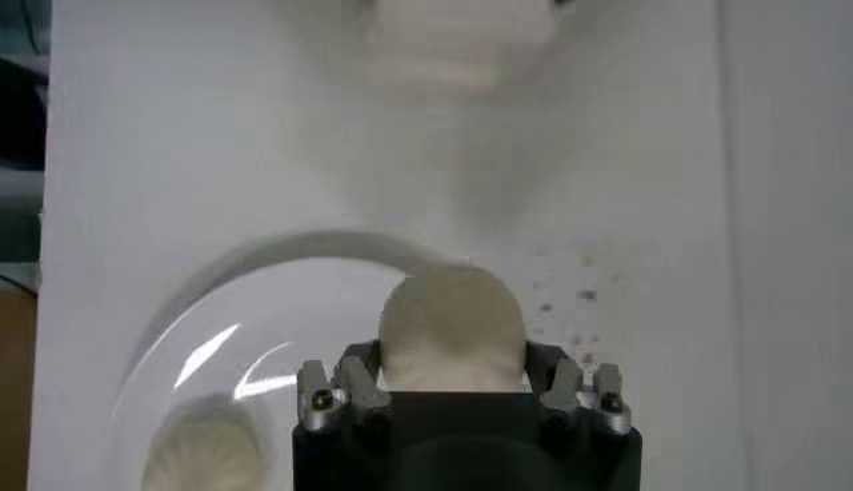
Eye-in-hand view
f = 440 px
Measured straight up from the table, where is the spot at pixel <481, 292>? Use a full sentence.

Measured up from the table, the spot at pixel <481, 292> is at 20.8 cm.

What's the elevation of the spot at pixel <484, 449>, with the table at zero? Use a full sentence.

Measured up from the table, the spot at pixel <484, 449> is at 28.2 cm.

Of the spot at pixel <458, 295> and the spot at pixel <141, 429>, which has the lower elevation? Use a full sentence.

Of the spot at pixel <458, 295> and the spot at pixel <141, 429>, the spot at pixel <141, 429> is lower.

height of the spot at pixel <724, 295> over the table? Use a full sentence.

Relative to the table, the height of the spot at pixel <724, 295> is 0.0 cm.

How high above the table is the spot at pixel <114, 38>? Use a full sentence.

Measured up from the table, the spot at pixel <114, 38> is at 0.0 cm.

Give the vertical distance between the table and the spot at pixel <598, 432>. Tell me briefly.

The spot at pixel <598, 432> is 27.1 cm above the table.

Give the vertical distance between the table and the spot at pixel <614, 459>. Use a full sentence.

Relative to the table, the height of the spot at pixel <614, 459> is 28.2 cm.

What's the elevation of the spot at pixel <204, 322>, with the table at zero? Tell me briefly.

The spot at pixel <204, 322> is 2.2 cm above the table.

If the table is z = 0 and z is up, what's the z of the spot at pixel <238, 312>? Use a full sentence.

Relative to the table, the height of the spot at pixel <238, 312> is 1.9 cm.

